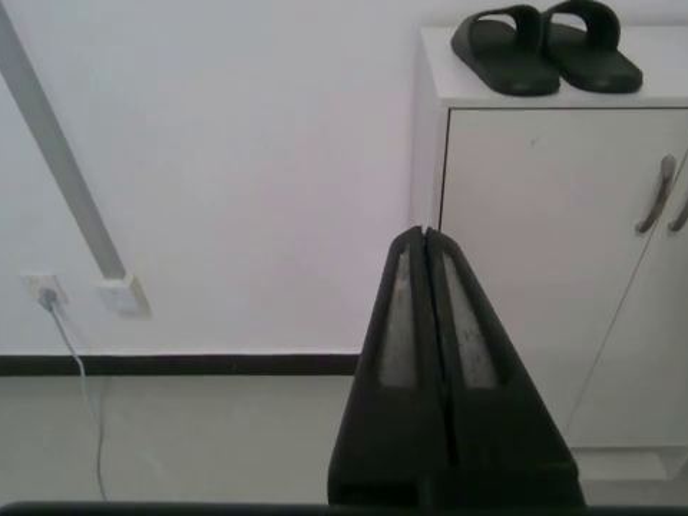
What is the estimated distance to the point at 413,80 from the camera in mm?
599

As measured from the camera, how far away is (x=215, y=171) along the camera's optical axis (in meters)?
0.694

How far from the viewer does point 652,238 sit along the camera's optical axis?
1.442 ft

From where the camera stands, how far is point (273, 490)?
2.656ft

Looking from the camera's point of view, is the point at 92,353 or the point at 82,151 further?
the point at 92,353

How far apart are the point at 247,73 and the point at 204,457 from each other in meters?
0.660

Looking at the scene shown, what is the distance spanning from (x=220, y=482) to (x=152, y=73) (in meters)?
0.664

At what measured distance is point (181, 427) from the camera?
0.900 meters

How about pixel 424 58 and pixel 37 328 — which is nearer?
pixel 424 58

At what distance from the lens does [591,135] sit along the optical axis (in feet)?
1.228

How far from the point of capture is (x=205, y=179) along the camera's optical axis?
0.703 m

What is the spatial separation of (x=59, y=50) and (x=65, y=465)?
2.281ft

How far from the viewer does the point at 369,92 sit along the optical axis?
2.011 feet

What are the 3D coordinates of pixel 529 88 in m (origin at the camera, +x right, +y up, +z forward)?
(0.146, 0.134, 0.357)

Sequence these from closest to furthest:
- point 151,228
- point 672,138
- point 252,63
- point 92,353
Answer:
point 672,138
point 252,63
point 151,228
point 92,353

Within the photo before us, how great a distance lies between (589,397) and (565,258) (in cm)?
27.2

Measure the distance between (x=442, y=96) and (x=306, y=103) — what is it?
0.996 ft

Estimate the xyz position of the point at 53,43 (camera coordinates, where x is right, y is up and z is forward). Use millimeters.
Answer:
(-354, 262, 599)

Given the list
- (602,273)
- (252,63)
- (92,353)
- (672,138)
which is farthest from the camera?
(92,353)

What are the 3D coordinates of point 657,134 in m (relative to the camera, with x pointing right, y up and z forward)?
(0.265, 0.106, 0.373)

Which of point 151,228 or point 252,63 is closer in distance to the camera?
point 252,63

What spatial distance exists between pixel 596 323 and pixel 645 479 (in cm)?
50.6

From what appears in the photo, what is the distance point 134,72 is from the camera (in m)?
0.614
